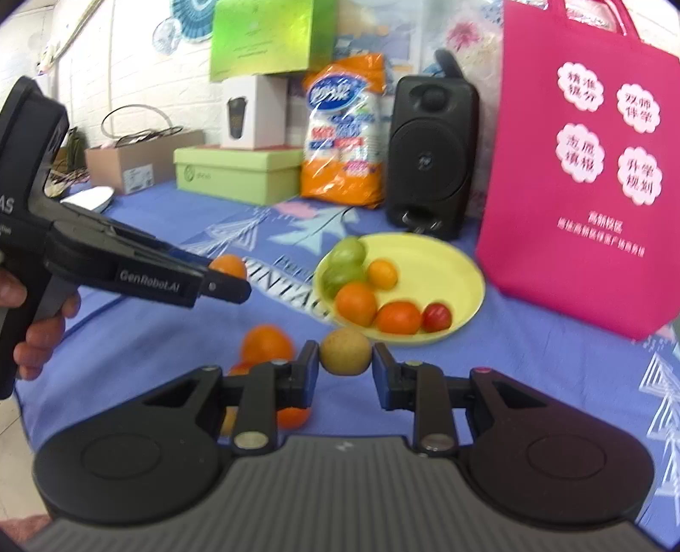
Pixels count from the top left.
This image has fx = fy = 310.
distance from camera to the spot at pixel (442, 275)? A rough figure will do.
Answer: 37 centimetres.
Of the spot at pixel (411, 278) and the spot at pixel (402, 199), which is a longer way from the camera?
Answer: The spot at pixel (402, 199).
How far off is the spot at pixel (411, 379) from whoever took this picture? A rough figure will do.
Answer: 10 centimetres.
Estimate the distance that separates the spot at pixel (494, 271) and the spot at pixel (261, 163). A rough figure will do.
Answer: 39 centimetres.
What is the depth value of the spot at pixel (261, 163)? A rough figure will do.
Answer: 49 centimetres.
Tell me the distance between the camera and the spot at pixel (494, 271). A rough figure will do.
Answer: 32 centimetres.
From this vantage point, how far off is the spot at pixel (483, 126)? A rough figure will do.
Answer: 45 centimetres.
